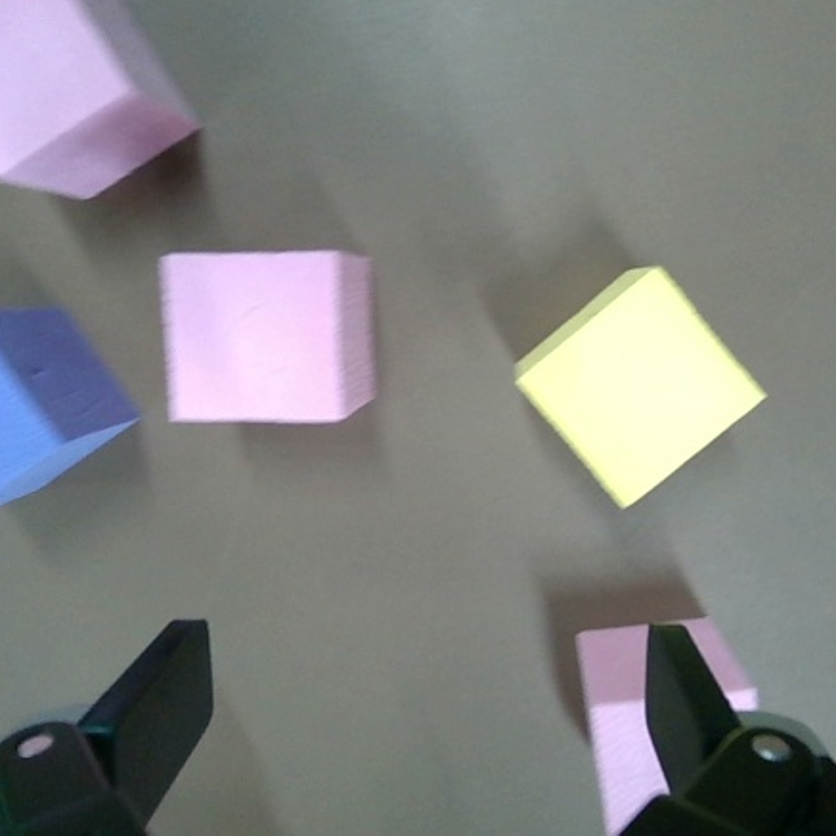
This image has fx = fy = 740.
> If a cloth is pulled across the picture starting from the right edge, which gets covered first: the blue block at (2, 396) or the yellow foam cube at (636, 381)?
the yellow foam cube
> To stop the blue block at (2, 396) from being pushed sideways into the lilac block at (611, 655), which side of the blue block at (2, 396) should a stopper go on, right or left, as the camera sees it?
right
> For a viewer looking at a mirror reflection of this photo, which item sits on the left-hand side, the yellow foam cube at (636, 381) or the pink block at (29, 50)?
the yellow foam cube
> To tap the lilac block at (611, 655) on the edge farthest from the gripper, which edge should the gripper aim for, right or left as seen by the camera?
right
